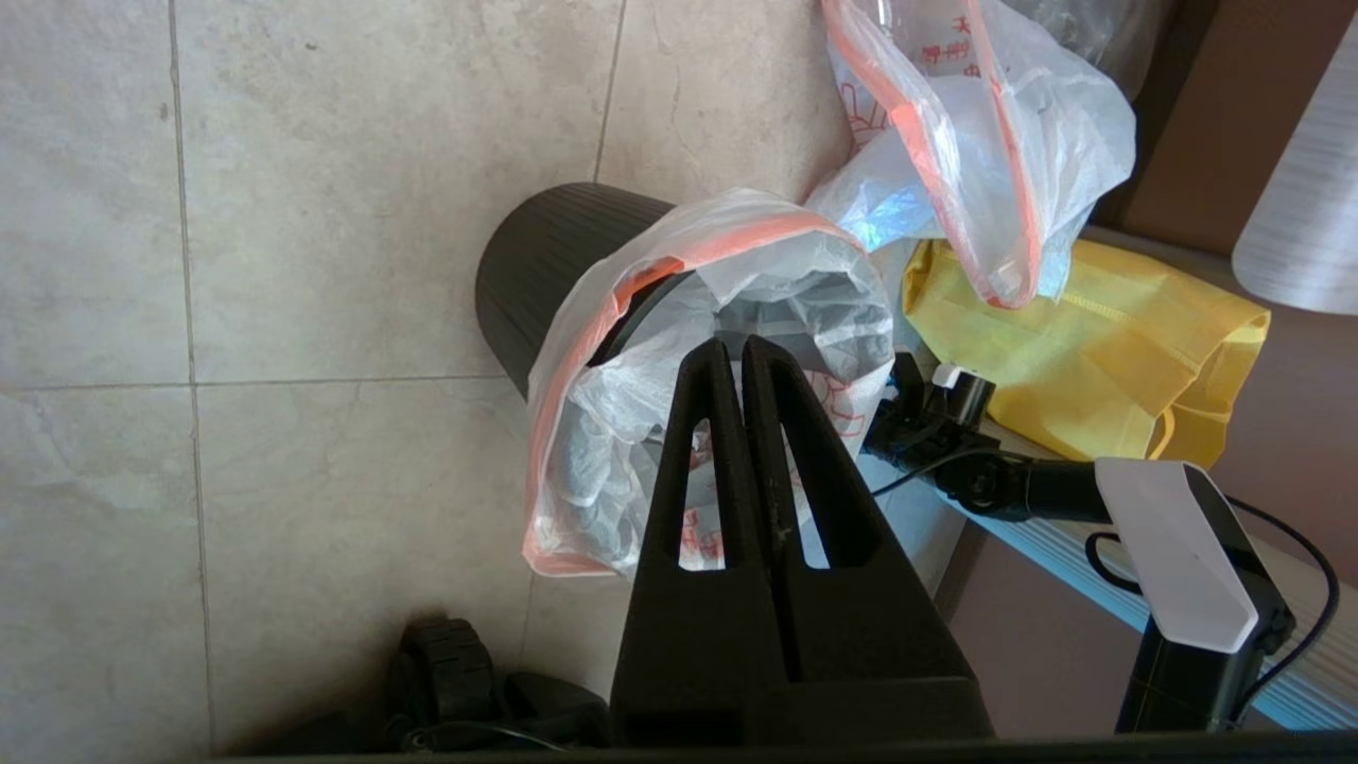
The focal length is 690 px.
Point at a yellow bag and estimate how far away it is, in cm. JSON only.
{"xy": [1115, 364], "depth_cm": 70.6}
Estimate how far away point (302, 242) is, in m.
0.521
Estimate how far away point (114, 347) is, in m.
0.484
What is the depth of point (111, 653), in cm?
56.8
